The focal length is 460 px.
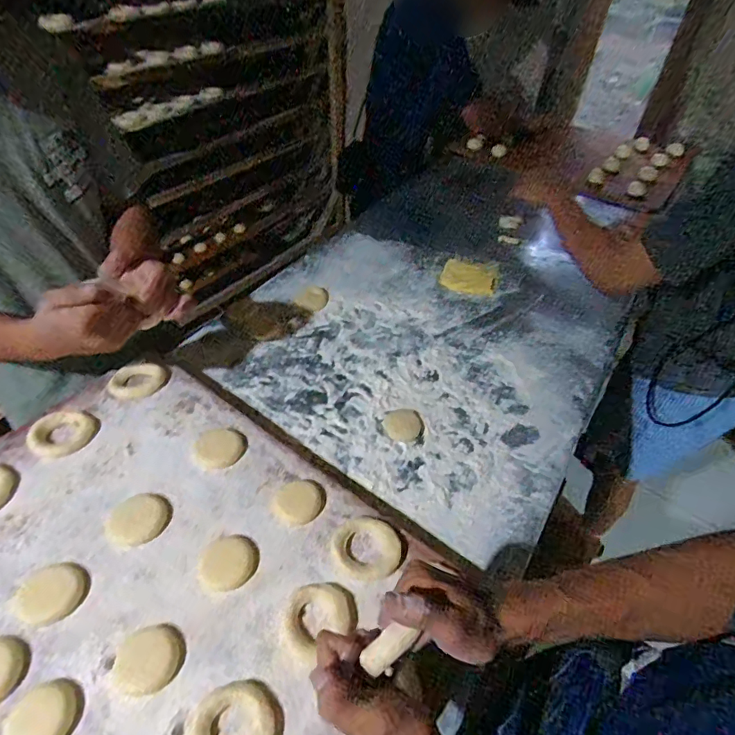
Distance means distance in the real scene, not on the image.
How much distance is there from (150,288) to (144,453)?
215 millimetres

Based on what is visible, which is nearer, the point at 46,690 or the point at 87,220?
the point at 46,690

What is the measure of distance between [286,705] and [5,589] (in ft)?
1.040

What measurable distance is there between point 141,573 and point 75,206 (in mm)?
557

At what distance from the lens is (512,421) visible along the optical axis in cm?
69.9

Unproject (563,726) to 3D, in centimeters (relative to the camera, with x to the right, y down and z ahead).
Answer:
(16.2, 29.7, 38.2)

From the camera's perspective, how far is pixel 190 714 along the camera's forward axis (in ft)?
1.349

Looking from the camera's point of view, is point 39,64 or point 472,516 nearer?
point 472,516

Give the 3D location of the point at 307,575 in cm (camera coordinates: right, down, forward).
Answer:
(-6.5, 22.7, 50.3)

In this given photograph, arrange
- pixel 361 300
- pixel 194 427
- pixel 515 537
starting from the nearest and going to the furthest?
pixel 515 537
pixel 194 427
pixel 361 300

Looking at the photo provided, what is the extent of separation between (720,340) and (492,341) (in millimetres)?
386

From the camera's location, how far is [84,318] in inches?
21.30

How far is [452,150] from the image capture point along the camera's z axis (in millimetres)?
857

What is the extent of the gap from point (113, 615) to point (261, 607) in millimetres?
150

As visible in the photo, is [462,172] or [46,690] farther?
[462,172]

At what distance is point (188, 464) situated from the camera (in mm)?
591

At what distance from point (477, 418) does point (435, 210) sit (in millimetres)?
555

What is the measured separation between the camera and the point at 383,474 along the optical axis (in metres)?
0.632

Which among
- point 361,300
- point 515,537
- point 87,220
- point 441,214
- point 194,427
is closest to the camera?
point 515,537

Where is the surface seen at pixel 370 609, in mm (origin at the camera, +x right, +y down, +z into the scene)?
(3, 252, 480)

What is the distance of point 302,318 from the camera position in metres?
0.850

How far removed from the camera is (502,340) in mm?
820

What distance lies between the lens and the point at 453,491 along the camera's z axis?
0.617 m
